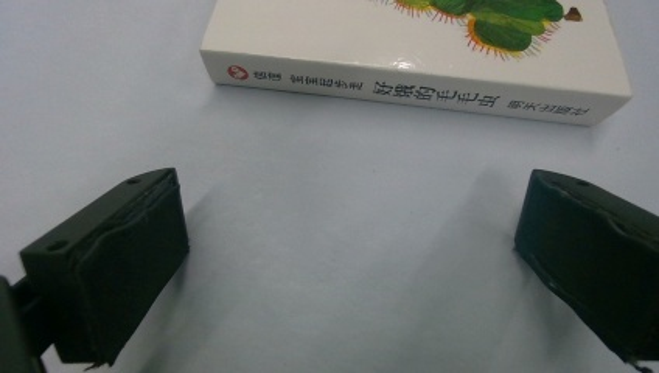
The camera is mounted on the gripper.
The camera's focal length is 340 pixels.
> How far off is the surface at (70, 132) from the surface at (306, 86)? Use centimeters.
7.9
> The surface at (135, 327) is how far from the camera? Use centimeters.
6.6
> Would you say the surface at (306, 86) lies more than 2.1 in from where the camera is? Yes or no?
Yes.
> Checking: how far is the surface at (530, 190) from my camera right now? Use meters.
0.080
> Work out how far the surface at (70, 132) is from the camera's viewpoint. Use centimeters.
10.9
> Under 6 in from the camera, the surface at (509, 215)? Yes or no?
Yes.
